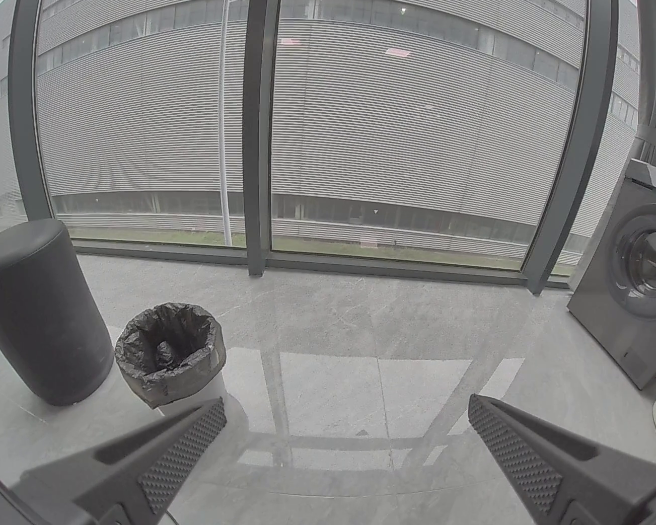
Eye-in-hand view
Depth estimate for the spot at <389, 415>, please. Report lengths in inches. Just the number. 24.8
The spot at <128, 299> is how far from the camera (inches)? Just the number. 37.1
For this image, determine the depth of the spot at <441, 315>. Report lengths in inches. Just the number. 39.6
